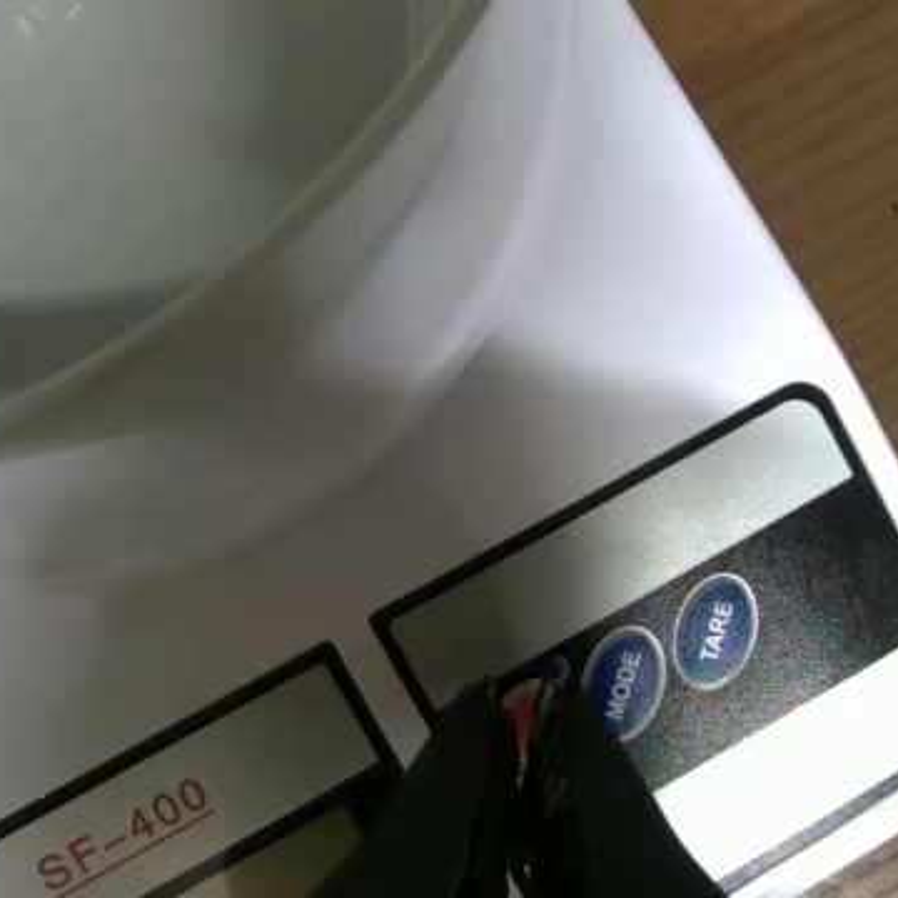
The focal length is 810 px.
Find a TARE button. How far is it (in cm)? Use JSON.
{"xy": [714, 632], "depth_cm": 10.8}
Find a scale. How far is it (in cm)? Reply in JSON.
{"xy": [642, 515], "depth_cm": 10.8}
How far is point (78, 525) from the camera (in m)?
0.093
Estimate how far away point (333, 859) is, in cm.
10.4
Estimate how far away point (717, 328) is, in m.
0.110
